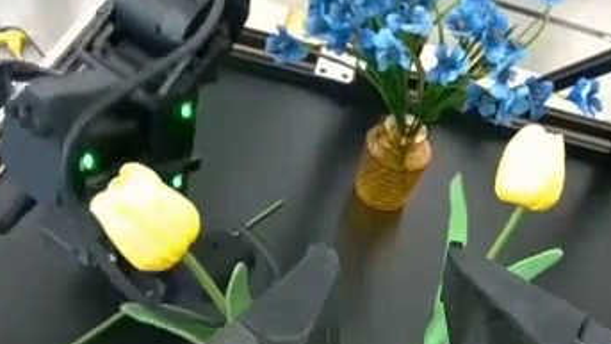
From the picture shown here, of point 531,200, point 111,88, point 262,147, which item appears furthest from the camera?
point 262,147

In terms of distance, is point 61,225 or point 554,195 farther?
point 61,225

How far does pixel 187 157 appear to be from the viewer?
44.2cm

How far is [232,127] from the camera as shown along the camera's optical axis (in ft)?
2.300

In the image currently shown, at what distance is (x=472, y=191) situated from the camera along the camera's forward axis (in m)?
0.696

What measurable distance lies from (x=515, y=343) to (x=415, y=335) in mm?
498

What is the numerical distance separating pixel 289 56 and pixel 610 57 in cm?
43.3

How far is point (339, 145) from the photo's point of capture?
71.0cm

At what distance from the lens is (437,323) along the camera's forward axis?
322 mm

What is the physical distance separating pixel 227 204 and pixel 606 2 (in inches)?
128.29

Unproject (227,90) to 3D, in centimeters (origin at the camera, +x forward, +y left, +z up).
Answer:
(74.6, 9.9, 10.5)

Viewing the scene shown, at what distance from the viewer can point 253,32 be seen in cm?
81.5

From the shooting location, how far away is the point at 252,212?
2.023 ft

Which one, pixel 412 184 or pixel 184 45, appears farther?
pixel 412 184

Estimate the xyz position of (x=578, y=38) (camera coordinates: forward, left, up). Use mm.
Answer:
(2795, -1367, 670)

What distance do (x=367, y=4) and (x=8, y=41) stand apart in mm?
1892

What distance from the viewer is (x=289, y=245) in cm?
59.4

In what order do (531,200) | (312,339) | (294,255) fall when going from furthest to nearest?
(294,255) → (531,200) → (312,339)

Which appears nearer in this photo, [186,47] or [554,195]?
[554,195]

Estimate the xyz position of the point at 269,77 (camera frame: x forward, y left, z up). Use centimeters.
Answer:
(77.8, 4.6, 12.6)

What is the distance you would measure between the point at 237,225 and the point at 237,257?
0.543 feet

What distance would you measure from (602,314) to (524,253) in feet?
0.334

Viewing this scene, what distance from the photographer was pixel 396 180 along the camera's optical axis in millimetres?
609
